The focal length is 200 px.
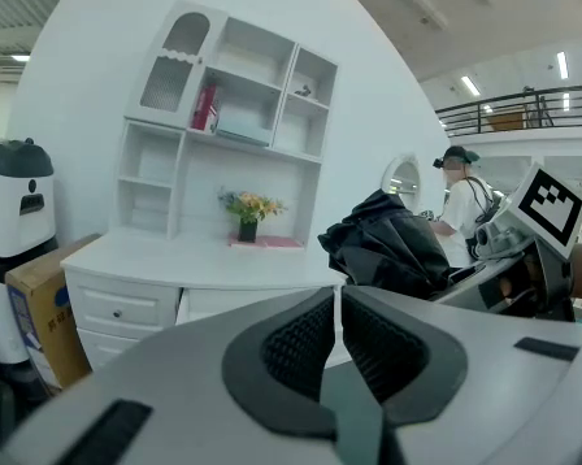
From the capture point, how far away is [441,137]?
1.67 metres

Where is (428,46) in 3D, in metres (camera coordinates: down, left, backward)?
(-4.821, -3.403, -2.844)

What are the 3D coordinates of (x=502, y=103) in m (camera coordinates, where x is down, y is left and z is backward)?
(-2.627, -4.452, -2.073)

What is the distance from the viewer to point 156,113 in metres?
0.69

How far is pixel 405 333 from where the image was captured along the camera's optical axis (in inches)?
2.52

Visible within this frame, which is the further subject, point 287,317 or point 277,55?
point 277,55

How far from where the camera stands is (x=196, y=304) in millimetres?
649

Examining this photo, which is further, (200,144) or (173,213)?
(200,144)

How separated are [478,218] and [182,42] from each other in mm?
1933

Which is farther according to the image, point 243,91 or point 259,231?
point 259,231

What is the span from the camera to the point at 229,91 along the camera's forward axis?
3.034 feet

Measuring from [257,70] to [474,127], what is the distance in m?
4.75

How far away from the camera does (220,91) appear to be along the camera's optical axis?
82.8cm

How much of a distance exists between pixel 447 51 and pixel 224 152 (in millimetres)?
6119

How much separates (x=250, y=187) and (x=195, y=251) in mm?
488

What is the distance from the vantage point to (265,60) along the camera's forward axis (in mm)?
944

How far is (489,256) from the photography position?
0.425 ft

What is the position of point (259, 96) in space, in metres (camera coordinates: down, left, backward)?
(-0.742, 0.208, -0.943)

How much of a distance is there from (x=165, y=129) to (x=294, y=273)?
82.6cm

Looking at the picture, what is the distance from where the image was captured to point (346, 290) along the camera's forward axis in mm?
103

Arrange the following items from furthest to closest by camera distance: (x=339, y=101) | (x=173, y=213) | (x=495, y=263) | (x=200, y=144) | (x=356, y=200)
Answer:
1. (x=356, y=200)
2. (x=339, y=101)
3. (x=200, y=144)
4. (x=173, y=213)
5. (x=495, y=263)

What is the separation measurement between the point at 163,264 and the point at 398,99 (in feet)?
6.69

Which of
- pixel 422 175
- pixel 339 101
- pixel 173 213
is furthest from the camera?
pixel 422 175
